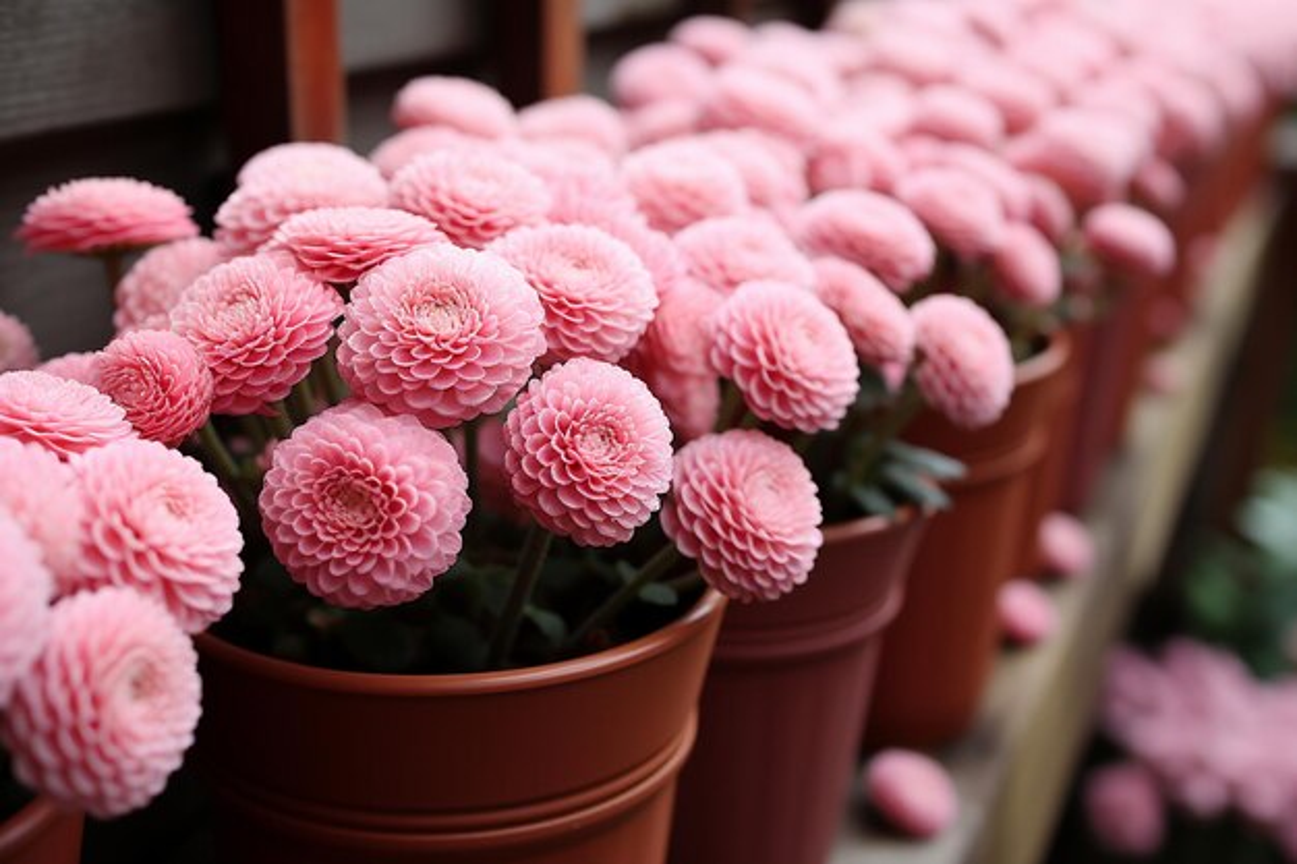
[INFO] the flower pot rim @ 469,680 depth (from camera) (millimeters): 555
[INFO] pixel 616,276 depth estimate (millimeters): 583
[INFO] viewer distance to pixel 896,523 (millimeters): 746
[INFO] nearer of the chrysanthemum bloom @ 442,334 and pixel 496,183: chrysanthemum bloom @ 442,334
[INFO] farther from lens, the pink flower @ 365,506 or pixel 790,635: pixel 790,635
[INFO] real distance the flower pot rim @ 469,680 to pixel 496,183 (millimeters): 151
